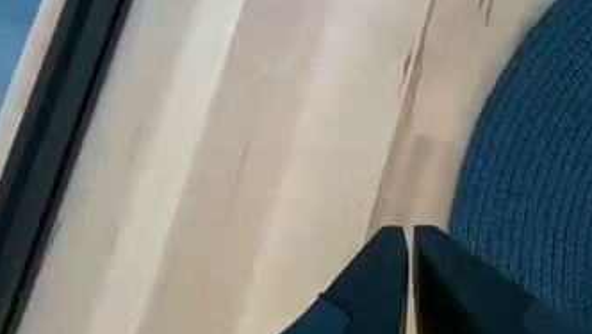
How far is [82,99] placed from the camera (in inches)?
10.73

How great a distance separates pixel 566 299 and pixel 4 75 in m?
1.17

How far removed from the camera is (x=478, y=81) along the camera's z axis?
26.4 cm

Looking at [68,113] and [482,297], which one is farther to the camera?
[68,113]

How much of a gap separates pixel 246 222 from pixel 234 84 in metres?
0.07

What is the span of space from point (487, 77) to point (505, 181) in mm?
50

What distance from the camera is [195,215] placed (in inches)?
10.55

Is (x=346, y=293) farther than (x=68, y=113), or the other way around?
(x=68, y=113)

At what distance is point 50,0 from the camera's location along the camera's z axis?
27.8cm

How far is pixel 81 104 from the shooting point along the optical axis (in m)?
0.27

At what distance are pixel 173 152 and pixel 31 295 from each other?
0.09 metres

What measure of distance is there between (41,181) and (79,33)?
0.07 metres

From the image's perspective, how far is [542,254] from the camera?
24.7cm

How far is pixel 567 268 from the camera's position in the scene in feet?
0.80

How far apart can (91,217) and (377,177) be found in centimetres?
13.0

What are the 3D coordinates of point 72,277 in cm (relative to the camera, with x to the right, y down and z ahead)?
(-9.8, 4.9, 26.9)

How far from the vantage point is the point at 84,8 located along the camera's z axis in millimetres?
275

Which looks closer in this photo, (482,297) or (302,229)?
(482,297)

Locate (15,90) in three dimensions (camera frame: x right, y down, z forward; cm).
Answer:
(-12.6, -3.5, 27.5)

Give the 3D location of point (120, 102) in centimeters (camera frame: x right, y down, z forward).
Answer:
(-8.1, -3.0, 27.9)

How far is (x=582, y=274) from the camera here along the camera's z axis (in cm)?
24.4
